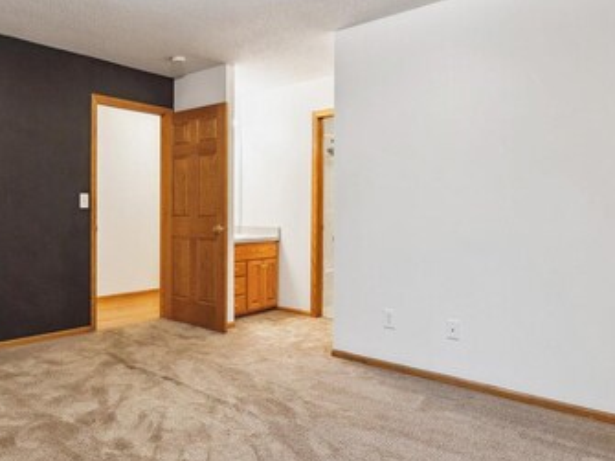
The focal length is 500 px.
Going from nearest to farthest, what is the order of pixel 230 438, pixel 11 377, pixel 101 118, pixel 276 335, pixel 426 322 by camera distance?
pixel 230 438 < pixel 11 377 < pixel 426 322 < pixel 276 335 < pixel 101 118

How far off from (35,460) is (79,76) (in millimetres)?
3417

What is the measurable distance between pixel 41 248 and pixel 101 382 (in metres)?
1.54

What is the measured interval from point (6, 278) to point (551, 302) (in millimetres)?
3882

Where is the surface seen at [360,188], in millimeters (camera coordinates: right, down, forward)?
(371, -328, 4001)

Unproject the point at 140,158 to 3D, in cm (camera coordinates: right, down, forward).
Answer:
(-234, -100, 668)

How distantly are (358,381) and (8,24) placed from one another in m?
3.71

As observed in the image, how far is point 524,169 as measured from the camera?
11.1ft

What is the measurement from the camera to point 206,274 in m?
4.89

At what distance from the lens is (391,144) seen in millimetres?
3854

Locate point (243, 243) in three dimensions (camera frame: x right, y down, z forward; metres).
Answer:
(-0.70, 0.13, 5.29)

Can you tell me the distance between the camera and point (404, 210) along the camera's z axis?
150 inches

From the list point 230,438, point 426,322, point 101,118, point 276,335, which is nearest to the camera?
point 230,438

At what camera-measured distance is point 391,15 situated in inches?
151

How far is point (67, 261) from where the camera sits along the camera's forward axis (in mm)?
4218

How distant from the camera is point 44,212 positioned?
4.04 meters

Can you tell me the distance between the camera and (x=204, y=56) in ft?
14.7

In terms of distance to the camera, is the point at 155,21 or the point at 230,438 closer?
the point at 230,438

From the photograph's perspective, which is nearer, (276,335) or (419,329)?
(419,329)

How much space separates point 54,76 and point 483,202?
3580 mm

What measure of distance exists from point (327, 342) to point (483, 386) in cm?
139

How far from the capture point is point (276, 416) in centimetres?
284

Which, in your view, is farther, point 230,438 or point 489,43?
point 489,43
